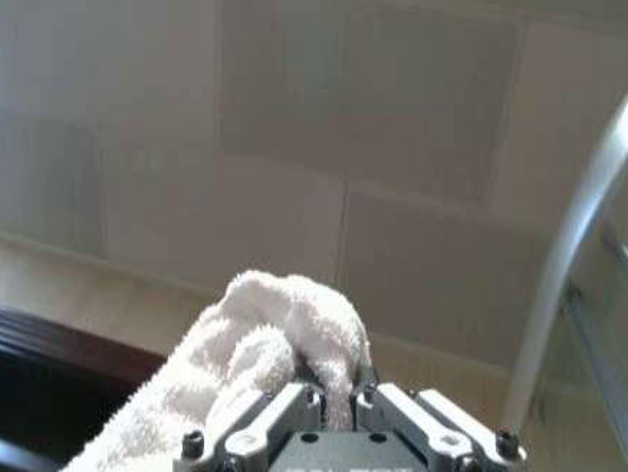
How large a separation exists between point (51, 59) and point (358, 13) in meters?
0.72

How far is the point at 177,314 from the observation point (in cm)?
112.6

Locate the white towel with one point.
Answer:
(164, 429)

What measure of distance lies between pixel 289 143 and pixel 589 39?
0.56 m

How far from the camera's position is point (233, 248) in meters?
1.12

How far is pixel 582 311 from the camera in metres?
0.54

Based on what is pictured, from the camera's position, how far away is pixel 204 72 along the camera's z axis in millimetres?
991

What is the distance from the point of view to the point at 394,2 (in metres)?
0.83

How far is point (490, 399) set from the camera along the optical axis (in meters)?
1.05

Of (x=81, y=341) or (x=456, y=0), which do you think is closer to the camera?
(x=456, y=0)

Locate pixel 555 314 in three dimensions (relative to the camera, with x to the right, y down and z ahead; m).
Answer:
(0.297, 0.072, 0.576)

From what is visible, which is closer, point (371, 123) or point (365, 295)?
point (371, 123)

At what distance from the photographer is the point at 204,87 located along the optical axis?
100.0cm

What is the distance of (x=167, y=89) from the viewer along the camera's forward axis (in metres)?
1.02

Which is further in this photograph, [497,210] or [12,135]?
[12,135]

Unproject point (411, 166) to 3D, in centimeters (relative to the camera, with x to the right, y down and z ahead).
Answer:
(19.3, -10.4, 92.3)

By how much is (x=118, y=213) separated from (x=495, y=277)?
88.8 cm

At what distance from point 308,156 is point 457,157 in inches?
11.95
